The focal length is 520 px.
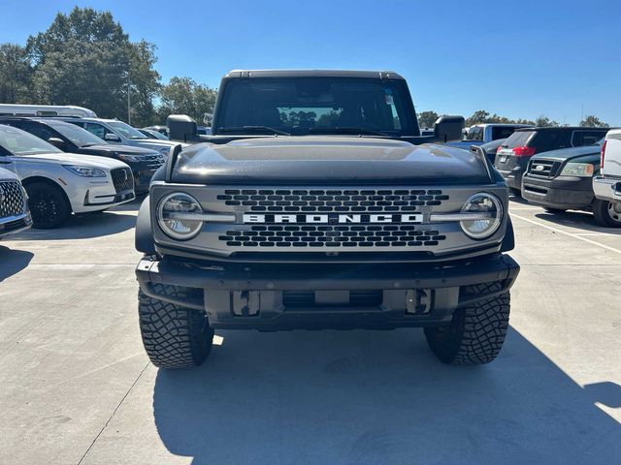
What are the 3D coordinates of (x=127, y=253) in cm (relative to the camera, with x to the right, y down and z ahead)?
(-227, 26, 651)

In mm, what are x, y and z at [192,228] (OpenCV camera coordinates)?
(-582, -22, 2584)

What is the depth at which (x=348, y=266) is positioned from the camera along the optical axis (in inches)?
102

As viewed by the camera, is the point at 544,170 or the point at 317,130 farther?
the point at 544,170

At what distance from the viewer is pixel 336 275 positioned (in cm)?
256

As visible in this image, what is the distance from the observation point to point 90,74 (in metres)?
56.1

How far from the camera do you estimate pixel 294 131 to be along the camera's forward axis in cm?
402

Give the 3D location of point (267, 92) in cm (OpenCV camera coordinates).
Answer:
(-35, -113, 422)

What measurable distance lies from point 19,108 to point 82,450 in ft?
47.9

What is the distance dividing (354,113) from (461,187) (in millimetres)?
1782

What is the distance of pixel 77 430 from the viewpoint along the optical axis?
2.67 meters

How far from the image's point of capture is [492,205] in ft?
8.78

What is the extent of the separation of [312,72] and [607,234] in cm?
604

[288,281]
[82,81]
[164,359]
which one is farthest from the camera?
[82,81]

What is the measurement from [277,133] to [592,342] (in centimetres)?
277

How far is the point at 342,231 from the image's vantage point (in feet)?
8.36

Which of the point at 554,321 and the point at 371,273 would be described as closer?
the point at 371,273

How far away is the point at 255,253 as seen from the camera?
2586mm

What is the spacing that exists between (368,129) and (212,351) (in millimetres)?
2022

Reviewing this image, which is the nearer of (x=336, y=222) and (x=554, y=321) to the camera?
(x=336, y=222)

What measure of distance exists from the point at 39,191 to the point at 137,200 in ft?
12.8

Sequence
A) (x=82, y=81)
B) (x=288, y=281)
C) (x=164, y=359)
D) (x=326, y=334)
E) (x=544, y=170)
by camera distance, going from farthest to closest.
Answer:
1. (x=82, y=81)
2. (x=544, y=170)
3. (x=326, y=334)
4. (x=164, y=359)
5. (x=288, y=281)

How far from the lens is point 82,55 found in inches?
2301
